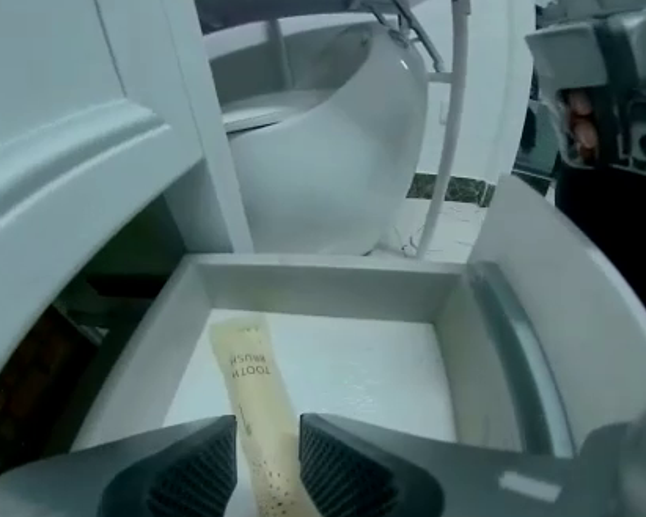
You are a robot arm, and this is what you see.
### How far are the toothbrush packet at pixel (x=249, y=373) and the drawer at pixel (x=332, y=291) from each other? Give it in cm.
9 centimetres

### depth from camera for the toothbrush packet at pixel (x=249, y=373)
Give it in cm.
15 centimetres

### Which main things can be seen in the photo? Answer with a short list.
Drawer, toothbrush packet, gripper fingers, white toilet, cabinet door

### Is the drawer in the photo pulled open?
Yes, it is open

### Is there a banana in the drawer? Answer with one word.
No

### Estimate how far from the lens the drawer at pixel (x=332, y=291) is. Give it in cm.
19 centimetres

